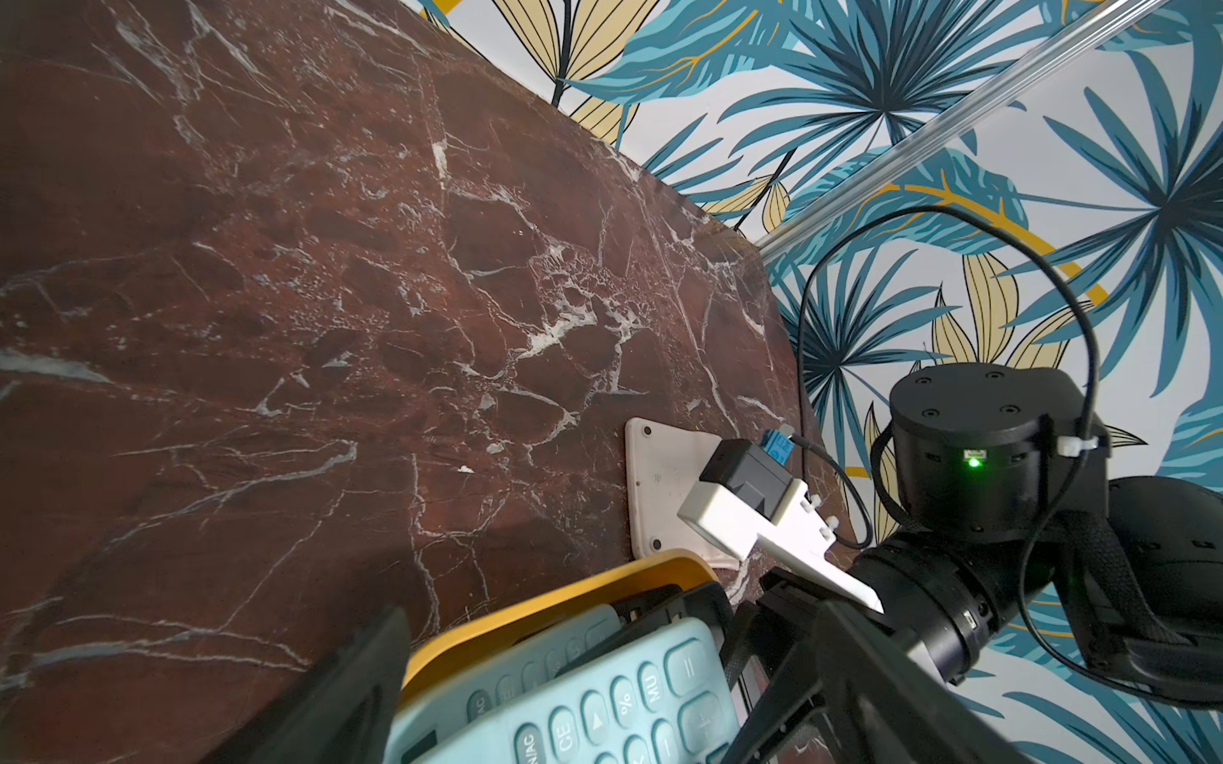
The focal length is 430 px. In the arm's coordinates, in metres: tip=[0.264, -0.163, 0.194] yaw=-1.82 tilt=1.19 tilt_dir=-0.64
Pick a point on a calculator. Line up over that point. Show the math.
Calculator: pixel (643, 707)
Going straight down, the gripper lands at: (349, 648)
Error right in the picture ≈ 0.089 m
Error up in the picture ≈ -0.022 m
Picture right, in the arm's axes = (cos(yaw), sin(yaw)) = (cos(-1.82), sin(-1.82)) = (-0.247, -0.969)
Picture up, in the arm's axes = (-sin(yaw), cos(yaw)) = (0.969, -0.247)
Move = error right × picture right + error up × picture up = 0.089 × (-0.247, -0.969) + (-0.022) × (0.969, -0.247) = (-0.043, -0.081) m
New position = tip + move = (0.264, -0.163) + (-0.043, -0.081) = (0.221, -0.244) m
Distance to move = √((-0.043)² + (-0.081)²) = 0.092 m
Already lined up (within 0.02 m)? 0.092 ≥ 0.02, so no
